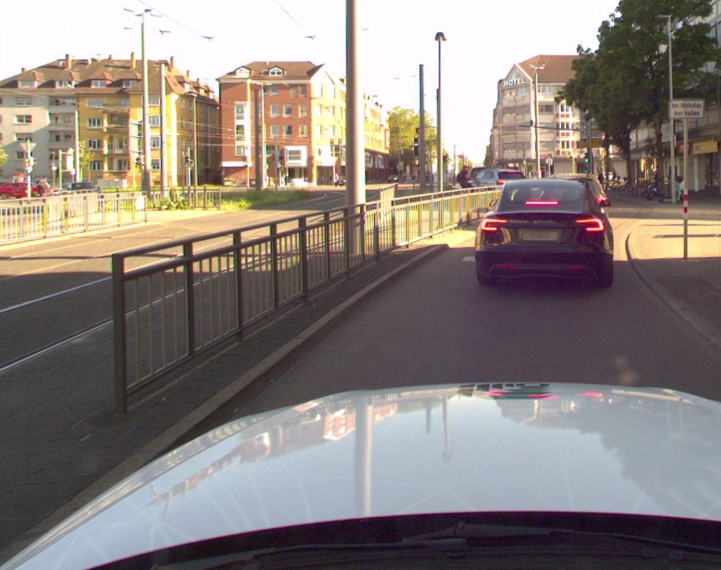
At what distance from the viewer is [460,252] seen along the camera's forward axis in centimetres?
1057

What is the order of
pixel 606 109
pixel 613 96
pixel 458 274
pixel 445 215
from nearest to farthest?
pixel 458 274
pixel 445 215
pixel 613 96
pixel 606 109

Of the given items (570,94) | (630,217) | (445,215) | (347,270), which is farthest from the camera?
(570,94)

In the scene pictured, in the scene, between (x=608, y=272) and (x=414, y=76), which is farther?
(x=414, y=76)

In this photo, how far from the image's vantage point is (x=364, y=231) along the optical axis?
28.2ft

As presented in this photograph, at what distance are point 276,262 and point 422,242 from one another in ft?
19.1

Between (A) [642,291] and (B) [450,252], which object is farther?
(B) [450,252]

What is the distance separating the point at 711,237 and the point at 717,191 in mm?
22911

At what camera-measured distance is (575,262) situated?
21.4 feet

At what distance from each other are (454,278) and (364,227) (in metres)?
1.54

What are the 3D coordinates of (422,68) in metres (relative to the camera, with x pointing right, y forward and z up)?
(2.82, 24.88, 9.76)

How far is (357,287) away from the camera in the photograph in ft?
23.7

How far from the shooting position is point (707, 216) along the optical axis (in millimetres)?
15630

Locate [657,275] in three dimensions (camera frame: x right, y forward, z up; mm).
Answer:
(4183, 7355, 46)

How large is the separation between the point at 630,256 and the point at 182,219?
605 inches

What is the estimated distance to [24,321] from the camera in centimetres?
673

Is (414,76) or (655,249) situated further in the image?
(414,76)

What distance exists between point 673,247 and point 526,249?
16.1ft

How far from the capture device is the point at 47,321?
21.9 ft

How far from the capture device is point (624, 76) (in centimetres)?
2444

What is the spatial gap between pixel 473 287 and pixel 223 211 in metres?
18.8

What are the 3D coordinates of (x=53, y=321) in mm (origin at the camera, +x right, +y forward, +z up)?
(-2938, 6711, -265)

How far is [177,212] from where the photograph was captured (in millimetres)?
23597
